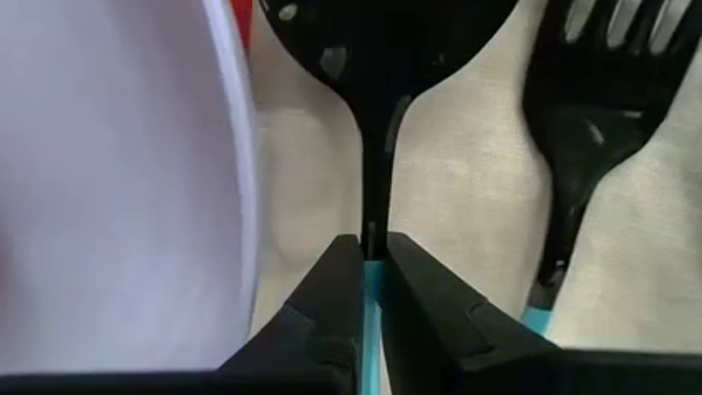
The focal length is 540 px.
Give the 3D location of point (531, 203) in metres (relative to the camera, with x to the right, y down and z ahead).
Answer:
(0.034, 0.001, 0.105)

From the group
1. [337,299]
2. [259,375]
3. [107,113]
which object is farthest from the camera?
[107,113]

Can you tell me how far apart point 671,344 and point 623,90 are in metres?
0.048

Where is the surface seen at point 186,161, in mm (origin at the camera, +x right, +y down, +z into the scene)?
(-36, -8, 115)

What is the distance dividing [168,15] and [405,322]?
7.4cm

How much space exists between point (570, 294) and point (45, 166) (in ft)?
0.397

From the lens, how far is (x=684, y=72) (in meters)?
0.092

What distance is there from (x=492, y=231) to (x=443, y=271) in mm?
25

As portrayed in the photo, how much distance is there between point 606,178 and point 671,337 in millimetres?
32

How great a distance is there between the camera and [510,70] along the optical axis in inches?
3.90

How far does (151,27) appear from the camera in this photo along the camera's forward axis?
106 millimetres

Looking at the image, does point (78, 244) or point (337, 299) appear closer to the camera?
point (337, 299)

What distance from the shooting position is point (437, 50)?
0.091m

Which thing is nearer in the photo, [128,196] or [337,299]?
[337,299]

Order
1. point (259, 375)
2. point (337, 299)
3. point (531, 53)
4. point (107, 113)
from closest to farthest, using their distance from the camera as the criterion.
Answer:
point (259, 375) → point (337, 299) → point (531, 53) → point (107, 113)

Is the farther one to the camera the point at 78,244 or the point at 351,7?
the point at 78,244

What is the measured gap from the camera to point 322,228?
0.370 feet

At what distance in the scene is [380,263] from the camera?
0.094 meters

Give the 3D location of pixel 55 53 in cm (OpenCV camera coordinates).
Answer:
(-6.7, -3.2, 11.5)

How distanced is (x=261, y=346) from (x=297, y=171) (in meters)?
0.050

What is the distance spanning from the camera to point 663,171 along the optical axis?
0.098m

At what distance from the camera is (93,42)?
11.2 cm

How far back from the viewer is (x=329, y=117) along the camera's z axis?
0.105 m
